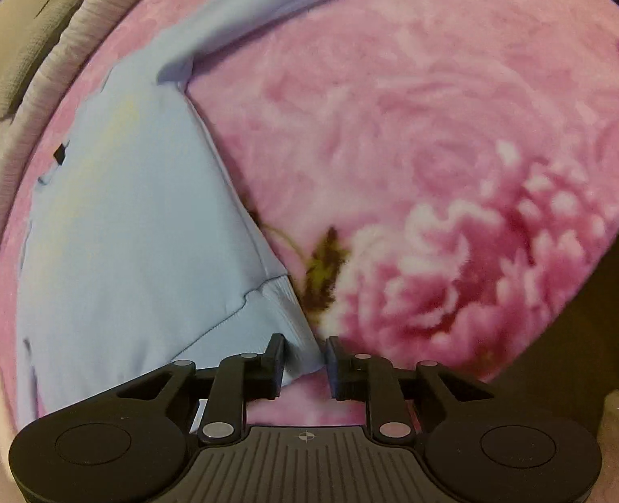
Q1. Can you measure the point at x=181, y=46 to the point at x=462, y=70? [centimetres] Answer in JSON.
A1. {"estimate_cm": 28.9}

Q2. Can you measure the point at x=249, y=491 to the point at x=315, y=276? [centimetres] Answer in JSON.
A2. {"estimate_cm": 15.0}

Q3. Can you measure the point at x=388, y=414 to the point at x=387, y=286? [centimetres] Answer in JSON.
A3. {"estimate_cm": 11.2}

